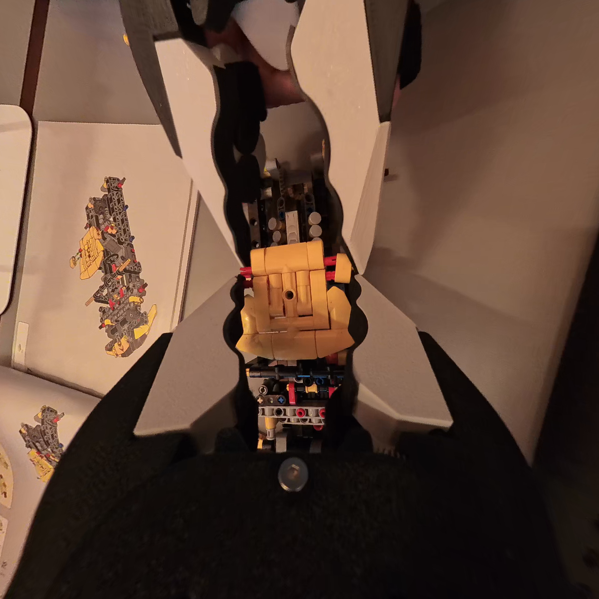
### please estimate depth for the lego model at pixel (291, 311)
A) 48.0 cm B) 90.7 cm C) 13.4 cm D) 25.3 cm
C

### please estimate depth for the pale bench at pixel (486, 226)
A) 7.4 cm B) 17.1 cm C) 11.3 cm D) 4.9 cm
B

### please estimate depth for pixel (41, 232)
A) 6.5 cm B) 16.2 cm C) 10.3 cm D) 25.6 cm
D

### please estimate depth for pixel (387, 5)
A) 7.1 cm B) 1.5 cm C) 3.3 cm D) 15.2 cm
A

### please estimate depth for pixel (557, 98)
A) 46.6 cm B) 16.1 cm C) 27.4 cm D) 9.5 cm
B

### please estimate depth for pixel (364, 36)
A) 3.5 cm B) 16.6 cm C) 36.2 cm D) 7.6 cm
D

